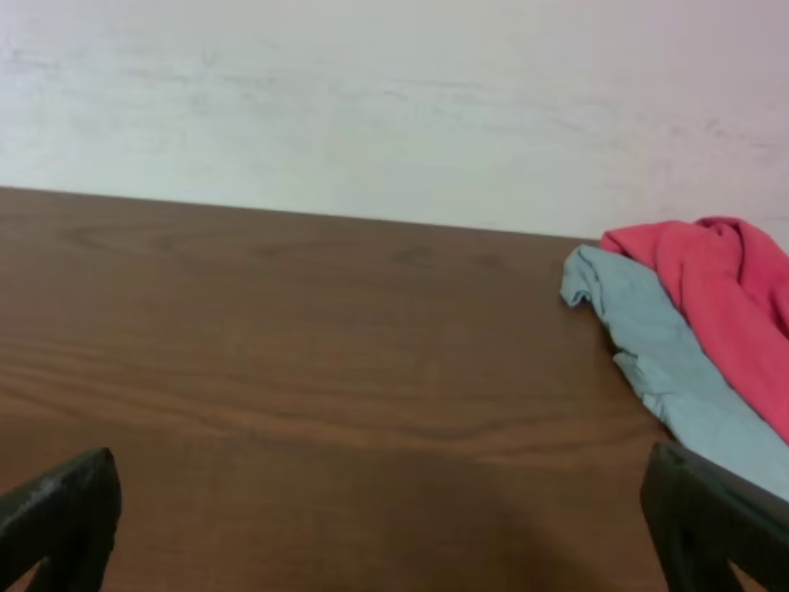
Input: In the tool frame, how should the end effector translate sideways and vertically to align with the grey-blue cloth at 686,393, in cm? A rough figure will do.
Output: right: 21cm, down: 14cm
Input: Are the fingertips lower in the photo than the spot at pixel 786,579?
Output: no
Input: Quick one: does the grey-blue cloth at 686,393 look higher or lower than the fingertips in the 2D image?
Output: higher
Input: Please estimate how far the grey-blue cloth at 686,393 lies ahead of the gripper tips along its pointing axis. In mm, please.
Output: 232mm
